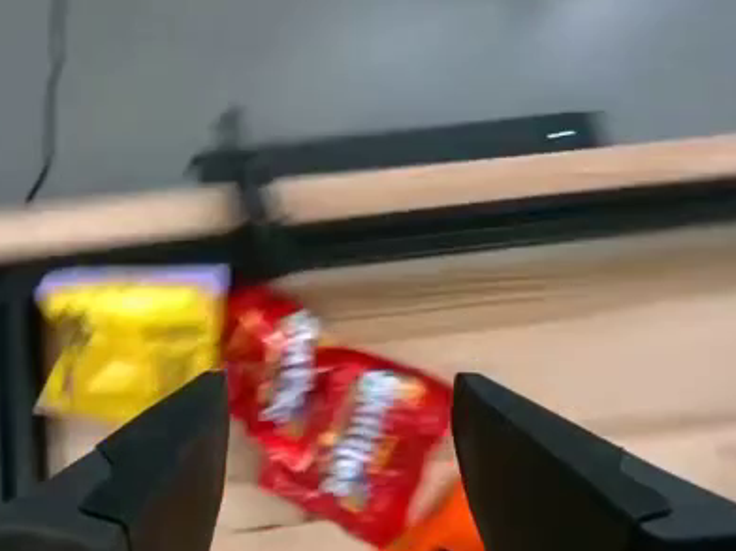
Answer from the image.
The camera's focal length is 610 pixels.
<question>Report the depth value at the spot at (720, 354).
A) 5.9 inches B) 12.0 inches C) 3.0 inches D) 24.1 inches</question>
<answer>B)</answer>
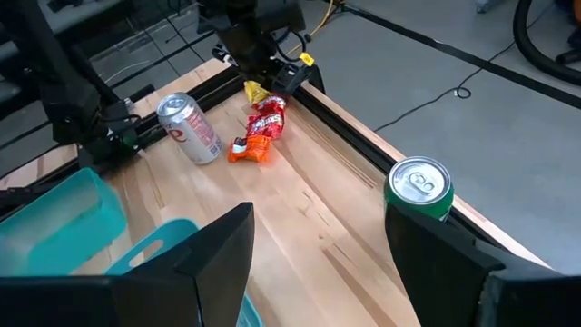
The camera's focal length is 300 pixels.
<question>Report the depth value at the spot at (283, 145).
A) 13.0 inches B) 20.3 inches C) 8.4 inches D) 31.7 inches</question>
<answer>B)</answer>
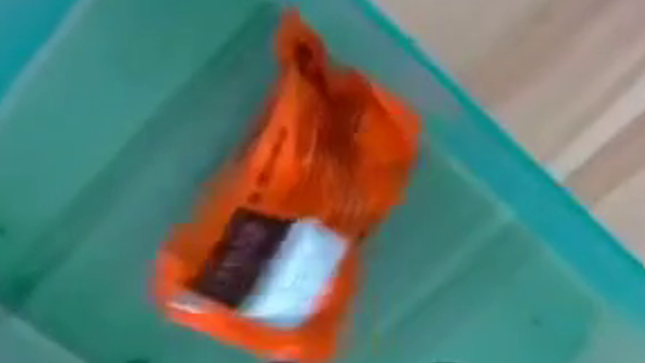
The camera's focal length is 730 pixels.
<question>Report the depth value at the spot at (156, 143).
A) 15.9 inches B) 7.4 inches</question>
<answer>B)</answer>
